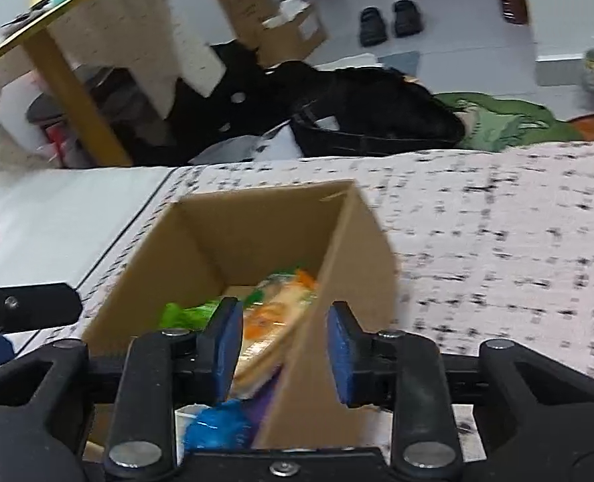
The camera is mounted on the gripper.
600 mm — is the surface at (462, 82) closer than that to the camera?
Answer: Nope.
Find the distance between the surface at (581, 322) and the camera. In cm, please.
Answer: 26.9 cm.
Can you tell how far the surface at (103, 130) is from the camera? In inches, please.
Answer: 43.5 in.
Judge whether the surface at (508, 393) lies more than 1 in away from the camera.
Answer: Yep.
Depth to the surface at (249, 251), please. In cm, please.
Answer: 38.9 cm.
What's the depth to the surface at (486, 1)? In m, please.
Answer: 1.716 m.
